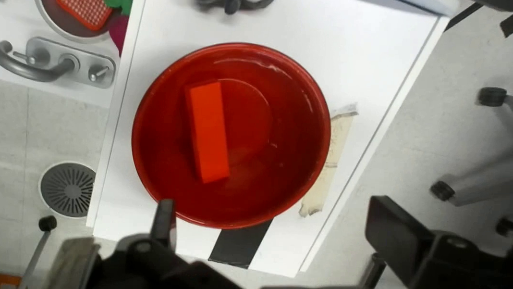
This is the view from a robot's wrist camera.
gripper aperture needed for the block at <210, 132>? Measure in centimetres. About 2.9 cm.
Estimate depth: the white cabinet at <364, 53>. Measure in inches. About 12.0 in.
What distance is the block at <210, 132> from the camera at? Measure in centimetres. About 30.0 cm.
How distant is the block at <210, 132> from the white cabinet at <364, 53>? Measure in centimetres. About 15.0 cm.
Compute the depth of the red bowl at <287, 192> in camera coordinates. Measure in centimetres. About 30.3 cm.
